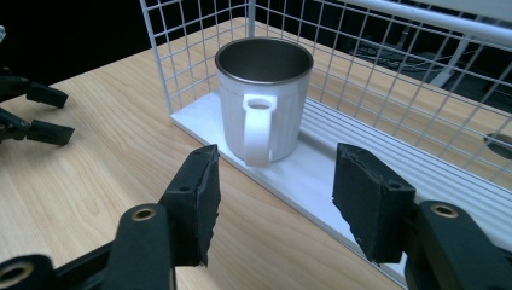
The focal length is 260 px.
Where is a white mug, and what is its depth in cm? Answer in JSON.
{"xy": [263, 63], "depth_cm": 27.7}
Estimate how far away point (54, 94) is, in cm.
35.2
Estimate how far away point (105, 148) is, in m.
0.314
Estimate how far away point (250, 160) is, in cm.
20.4
